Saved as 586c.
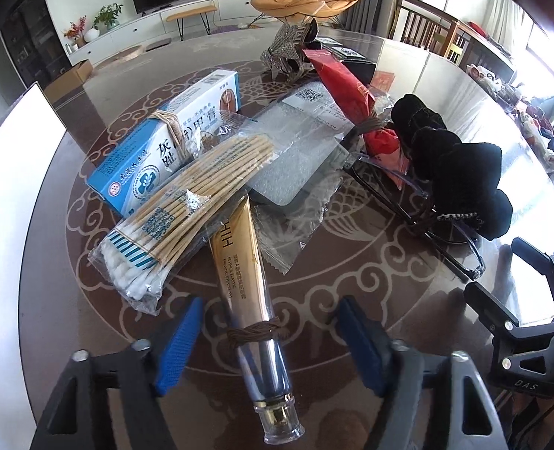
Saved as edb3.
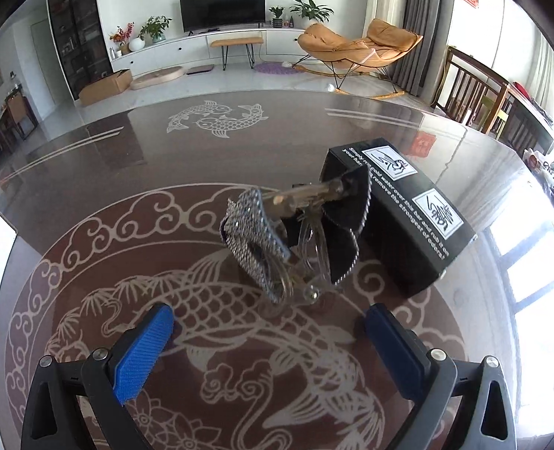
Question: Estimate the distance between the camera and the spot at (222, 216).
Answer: About 6.0 in.

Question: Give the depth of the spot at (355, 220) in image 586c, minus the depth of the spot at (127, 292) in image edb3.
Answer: 1.5 in.

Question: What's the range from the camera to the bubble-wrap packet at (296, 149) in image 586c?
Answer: About 6.5 in.

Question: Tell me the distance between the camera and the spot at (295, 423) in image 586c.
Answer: About 3.5 in.

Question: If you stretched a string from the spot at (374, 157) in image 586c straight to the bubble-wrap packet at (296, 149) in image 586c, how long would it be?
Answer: About 2.6 in.

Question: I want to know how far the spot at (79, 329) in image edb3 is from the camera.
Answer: About 3.8 in.

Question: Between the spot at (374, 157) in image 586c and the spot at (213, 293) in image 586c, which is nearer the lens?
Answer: The spot at (213, 293) in image 586c.

